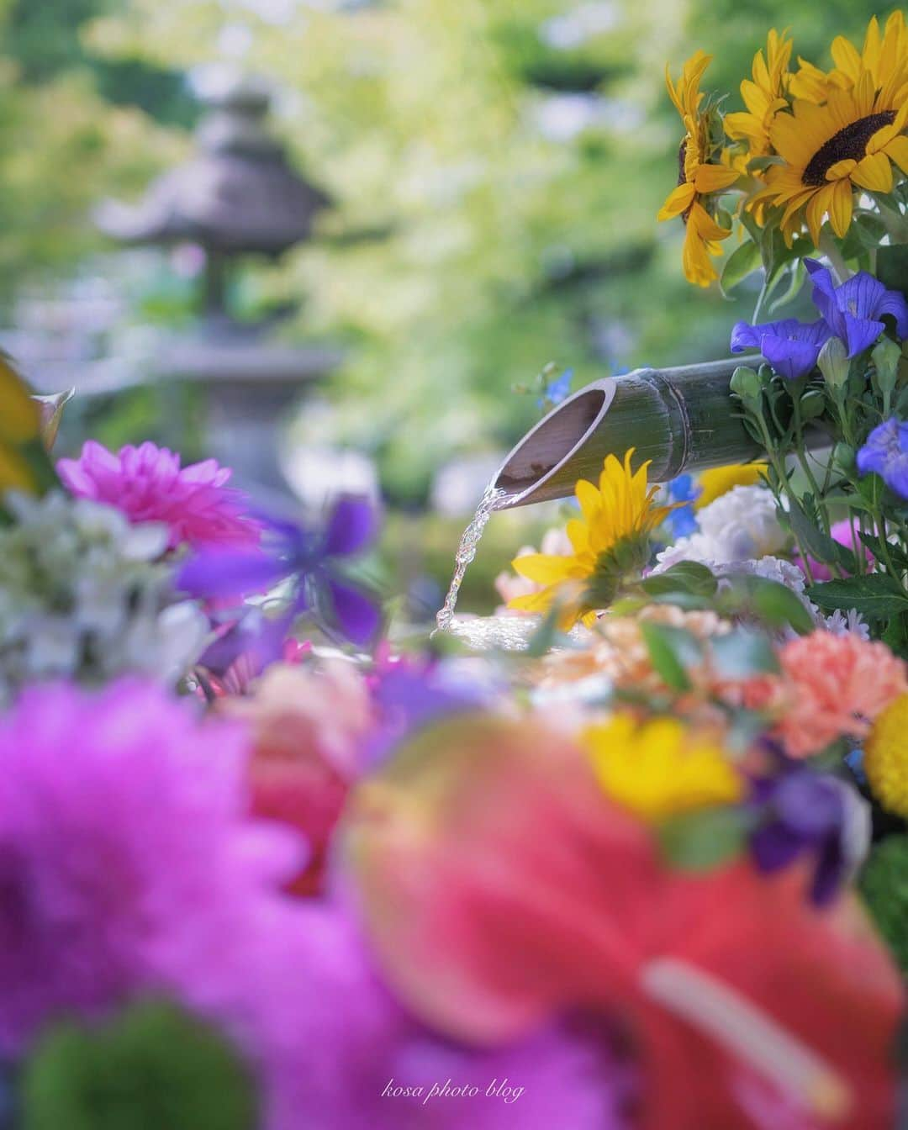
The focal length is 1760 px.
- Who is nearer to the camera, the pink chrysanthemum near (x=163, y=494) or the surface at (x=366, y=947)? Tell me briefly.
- The surface at (x=366, y=947) is closer.
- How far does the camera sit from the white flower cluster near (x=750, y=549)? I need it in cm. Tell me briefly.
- Somewhere near 99.3 cm.
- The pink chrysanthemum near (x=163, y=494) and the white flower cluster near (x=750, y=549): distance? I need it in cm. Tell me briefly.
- Roughly 35.2 cm in a straight line.
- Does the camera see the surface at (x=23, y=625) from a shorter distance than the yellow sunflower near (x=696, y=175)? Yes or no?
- Yes
